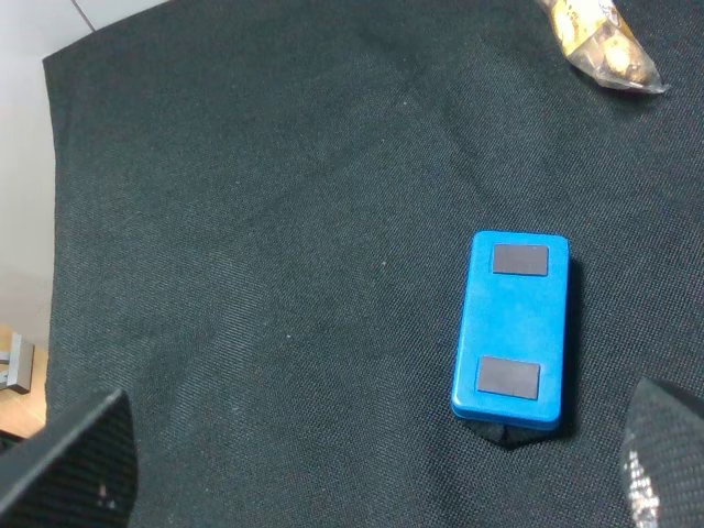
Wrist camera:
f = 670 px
which is nearer, the surface at 107,376 or the surface at 65,116
the surface at 107,376
Is it more than 4.3cm from the camera to the surface at 98,453? Answer yes or no.
yes
Tell me how far into the scene the surface at 362,25 sits, measured from the camera. Report lengths in cm.
approximately 53.0cm
Is it the surface at 701,289 or the surface at 51,383 that's closer to the camera?
the surface at 701,289
What's the distance to the surface at 147,242 from the camera position (cm)?
approximately 46.3cm
